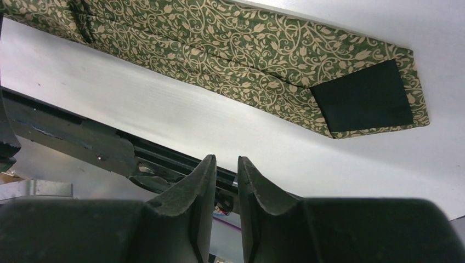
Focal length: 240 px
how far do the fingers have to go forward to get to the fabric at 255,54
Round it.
approximately 5 cm
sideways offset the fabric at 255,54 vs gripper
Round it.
2 cm to the right
